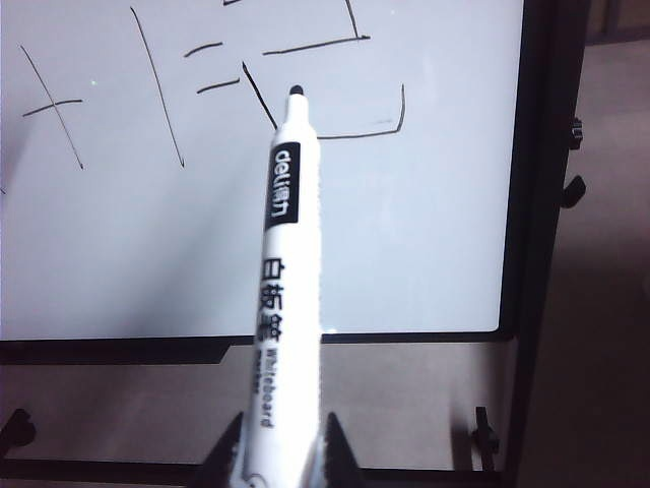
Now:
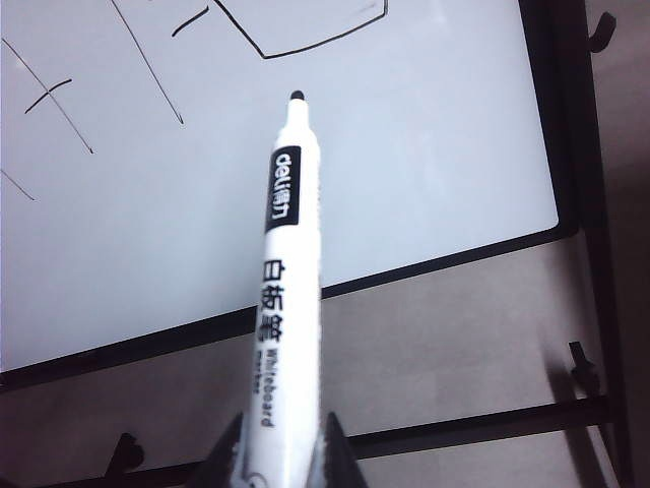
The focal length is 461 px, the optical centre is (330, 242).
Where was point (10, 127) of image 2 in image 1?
[2, 124]
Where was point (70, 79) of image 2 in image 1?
[81, 100]
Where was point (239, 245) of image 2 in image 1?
[204, 278]
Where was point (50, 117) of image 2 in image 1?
[49, 127]
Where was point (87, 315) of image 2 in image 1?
[26, 307]
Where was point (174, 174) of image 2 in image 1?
[160, 205]
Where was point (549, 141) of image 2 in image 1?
[504, 260]
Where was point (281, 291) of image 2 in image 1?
moved
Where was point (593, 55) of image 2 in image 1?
[557, 206]
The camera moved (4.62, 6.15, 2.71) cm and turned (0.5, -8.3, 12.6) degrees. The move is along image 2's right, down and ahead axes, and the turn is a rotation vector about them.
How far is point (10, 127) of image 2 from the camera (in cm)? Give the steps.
In image 1: (2, 124)
Lens distortion: small
Corrected for the turn = (2, 124) rotated by (-0.5, 8.3, -12.6) degrees = (79, 199)
Shift in y = 199 - 127 = 72 px
Pixels from centre = 199 - 242 = -43 px
Depth = (focal length * move down - pixels from centre * move ahead) / shift = (461 * 6.15 - (-43) * 2.71) / 72 = (2835.15 - (-116.53)) / 72 = 2951.68 / 72 = 41.0 cm
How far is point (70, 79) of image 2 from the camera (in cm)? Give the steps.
In image 1: (81, 100)
Lens distortion: small
Corrected for the turn = (81, 100) rotated by (-0.5, 8.3, -12.6) degrees = (139, 160)
Shift in y = 160 - 79 = 81 px
Pixels from centre = 160 - 242 = -82 px
Depth = (focal length * move down - pixels from centre * move ahead) / shift = (461 * 6.15 - (-82) * 2.71) / 81 = (2835.15 - (-222.22)) / 81 = 3057.37 / 81 = 37.7 cm
